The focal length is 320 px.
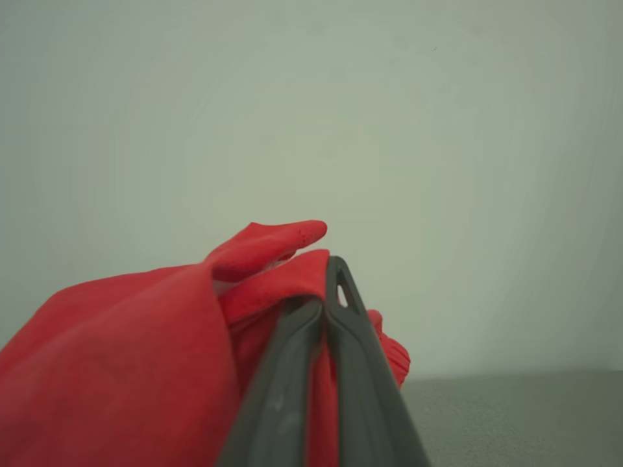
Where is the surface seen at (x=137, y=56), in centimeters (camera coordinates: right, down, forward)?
(-19.6, -20.1, 38.8)

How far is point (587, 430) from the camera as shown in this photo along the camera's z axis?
41.5cm

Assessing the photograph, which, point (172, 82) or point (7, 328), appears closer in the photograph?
point (172, 82)

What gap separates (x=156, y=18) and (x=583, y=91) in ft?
1.831

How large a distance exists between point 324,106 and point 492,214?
0.989ft

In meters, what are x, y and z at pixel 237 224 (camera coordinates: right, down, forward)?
(-0.102, -0.012, 0.456)

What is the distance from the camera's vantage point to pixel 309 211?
461mm

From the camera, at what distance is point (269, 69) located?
40.3 cm

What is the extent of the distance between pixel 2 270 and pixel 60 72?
26.7 centimetres

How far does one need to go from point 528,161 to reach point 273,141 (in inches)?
14.63

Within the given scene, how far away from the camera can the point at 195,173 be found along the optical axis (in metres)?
0.433

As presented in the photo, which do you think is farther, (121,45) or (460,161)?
(460,161)

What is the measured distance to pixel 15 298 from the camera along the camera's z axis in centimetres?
44.7

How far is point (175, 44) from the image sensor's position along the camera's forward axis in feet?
1.271

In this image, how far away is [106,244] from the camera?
1.459ft

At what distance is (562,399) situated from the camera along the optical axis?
0.499m

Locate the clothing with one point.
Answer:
[117, 376]
